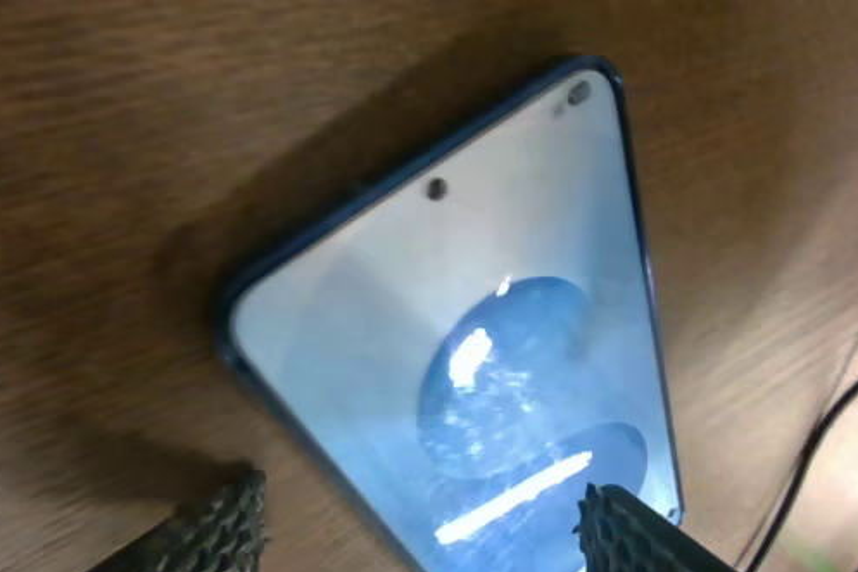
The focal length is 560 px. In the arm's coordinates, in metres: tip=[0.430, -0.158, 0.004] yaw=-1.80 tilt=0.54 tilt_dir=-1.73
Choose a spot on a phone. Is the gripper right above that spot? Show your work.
Phone: at (439, 330)
Going straight down, the gripper lands at: (389, 465)
Gap right in the image: about 0.010 m
Gap up in the image: about 0.026 m
Image right, in the arm's axes = (cos(yaw), sin(yaw)) = (cos(-1.80), sin(-1.80)) = (-0.227, -0.974)
Image up, in the arm's axes = (-sin(yaw), cos(yaw)) = (0.974, -0.227)
Move = gap right * image right + gap up * image up = 0.010 * (-0.227, -0.974) + 0.026 * (0.974, -0.227) = (0.023, -0.016) m
New position = tip + move = (0.430, -0.158) + (0.023, -0.016) = (0.453, -0.174) m
Distance to move = sqrt(0.023^2 + (-0.016)^2) = 0.028 m
Lined up (within 0.02 m)? 0.028 >= 0.02, so no
